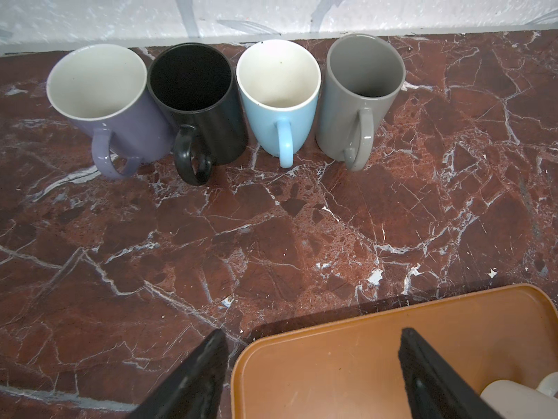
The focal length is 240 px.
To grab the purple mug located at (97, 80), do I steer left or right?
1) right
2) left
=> 2) left
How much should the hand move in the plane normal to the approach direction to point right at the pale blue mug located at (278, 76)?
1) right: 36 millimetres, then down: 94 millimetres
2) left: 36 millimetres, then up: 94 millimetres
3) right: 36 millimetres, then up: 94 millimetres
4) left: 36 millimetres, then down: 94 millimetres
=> 2) left: 36 millimetres, then up: 94 millimetres
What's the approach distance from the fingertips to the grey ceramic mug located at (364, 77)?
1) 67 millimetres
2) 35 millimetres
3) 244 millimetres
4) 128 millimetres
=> 3) 244 millimetres
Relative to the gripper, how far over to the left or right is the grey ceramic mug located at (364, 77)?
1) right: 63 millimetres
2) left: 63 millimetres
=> 1) right: 63 millimetres
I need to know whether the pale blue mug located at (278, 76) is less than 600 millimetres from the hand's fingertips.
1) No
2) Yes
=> 2) Yes
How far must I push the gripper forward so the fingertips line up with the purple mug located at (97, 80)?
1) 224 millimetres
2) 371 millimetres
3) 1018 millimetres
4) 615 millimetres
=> 1) 224 millimetres
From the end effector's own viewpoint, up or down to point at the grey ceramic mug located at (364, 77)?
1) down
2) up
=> 2) up
